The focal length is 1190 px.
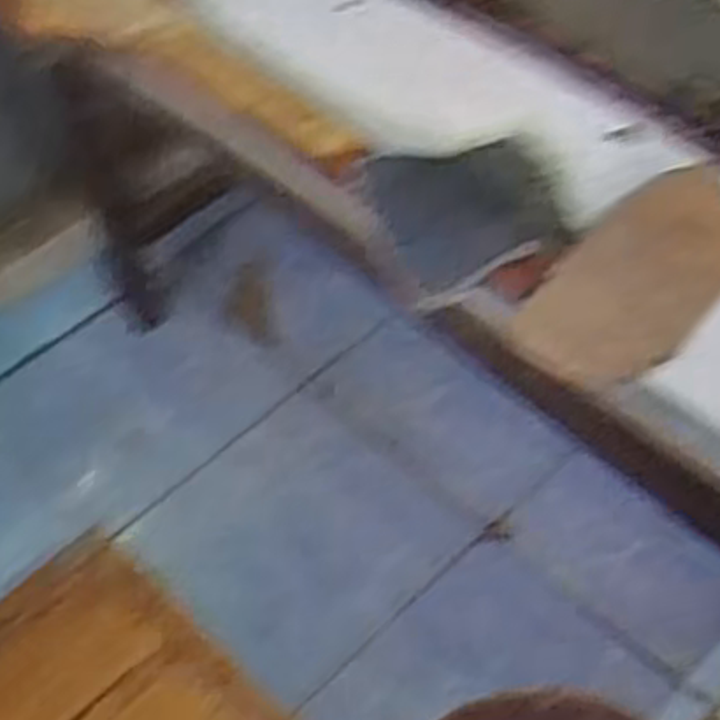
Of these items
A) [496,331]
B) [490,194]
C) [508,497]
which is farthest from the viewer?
[508,497]

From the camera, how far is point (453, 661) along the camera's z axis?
1.657 m

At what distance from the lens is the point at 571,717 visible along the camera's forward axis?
1.017 metres

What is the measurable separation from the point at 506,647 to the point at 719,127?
0.829 m

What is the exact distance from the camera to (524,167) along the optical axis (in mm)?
1129

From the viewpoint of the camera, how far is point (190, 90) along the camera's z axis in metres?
1.172

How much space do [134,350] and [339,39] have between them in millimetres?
891

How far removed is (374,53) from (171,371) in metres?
0.966

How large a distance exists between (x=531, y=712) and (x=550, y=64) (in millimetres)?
652

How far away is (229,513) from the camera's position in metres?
1.790

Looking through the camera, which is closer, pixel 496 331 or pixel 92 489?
pixel 496 331

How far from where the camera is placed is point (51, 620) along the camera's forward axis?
5.175 feet

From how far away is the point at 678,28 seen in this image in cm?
123.9

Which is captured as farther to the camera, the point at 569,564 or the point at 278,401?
the point at 278,401

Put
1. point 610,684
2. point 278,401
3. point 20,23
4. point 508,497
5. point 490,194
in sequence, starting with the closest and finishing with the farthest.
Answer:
point 490,194 < point 20,23 < point 610,684 < point 508,497 < point 278,401

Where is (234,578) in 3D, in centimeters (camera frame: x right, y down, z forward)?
(-17.8, 31.1, 170.1)

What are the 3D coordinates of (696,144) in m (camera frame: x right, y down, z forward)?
(0.323, -0.206, 1.120)

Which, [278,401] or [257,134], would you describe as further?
[278,401]

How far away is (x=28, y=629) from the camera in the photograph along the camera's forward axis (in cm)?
156.9

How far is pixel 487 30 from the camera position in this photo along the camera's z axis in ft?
4.214

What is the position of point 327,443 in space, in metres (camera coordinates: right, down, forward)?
(-0.051, 0.133, 1.896)

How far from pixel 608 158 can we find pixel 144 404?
3.819ft

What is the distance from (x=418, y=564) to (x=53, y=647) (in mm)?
517
